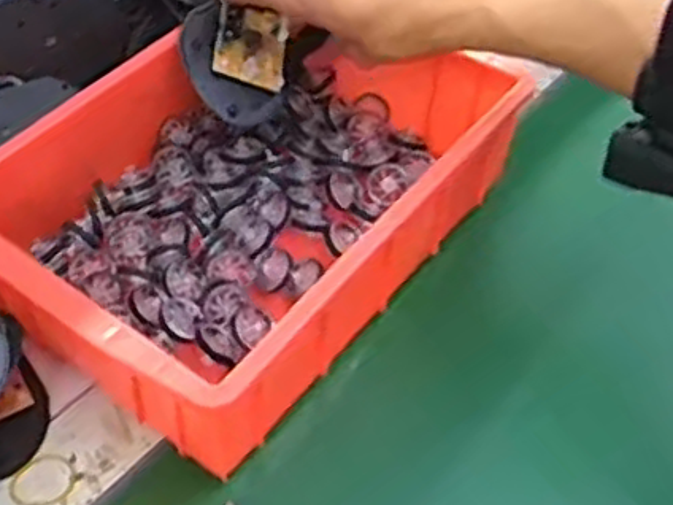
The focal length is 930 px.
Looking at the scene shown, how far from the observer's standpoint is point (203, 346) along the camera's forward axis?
0.48 metres

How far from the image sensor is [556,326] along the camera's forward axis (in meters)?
0.55

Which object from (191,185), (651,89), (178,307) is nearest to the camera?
(651,89)

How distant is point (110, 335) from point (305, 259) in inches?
5.81

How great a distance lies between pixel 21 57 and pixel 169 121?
100 millimetres

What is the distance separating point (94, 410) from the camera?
0.47 meters

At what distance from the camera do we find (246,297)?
50.4cm

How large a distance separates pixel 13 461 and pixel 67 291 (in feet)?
0.33

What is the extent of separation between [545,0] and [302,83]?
21.1 cm

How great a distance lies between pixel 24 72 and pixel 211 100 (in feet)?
0.40

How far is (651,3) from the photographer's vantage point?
41.8 cm

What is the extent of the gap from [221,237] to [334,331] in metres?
0.10

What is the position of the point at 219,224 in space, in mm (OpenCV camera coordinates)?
(-69, -16, 537)

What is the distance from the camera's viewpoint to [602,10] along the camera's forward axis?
1.400ft

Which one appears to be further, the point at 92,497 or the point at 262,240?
the point at 262,240

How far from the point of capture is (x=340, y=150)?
585 millimetres

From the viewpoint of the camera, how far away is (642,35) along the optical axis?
1.373ft

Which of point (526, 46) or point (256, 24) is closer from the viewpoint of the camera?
point (526, 46)

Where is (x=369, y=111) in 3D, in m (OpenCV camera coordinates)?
(0.021, -0.092, 0.607)

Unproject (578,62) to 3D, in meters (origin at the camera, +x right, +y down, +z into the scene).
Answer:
(0.112, -0.089, 0.442)

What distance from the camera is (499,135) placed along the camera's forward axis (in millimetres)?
536

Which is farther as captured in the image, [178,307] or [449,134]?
[449,134]

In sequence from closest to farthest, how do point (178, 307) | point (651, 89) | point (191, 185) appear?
point (651, 89), point (178, 307), point (191, 185)
